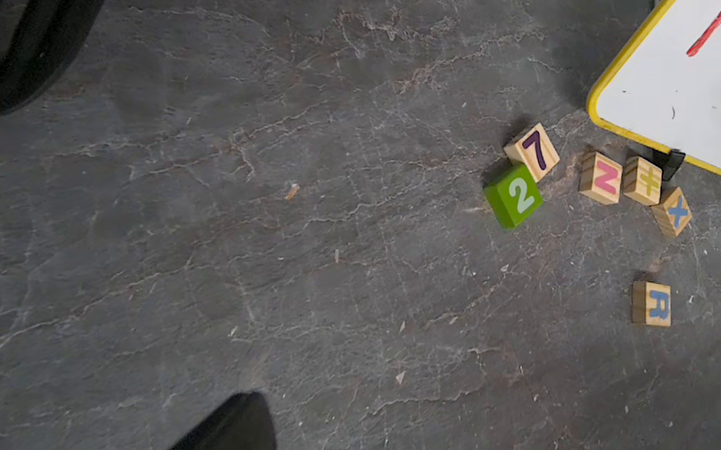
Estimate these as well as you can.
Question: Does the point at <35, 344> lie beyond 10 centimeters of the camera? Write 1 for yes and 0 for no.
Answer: 1

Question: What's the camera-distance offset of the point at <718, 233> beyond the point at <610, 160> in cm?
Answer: 6.7 centimeters

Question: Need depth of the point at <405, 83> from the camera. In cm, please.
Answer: 32.5 centimeters

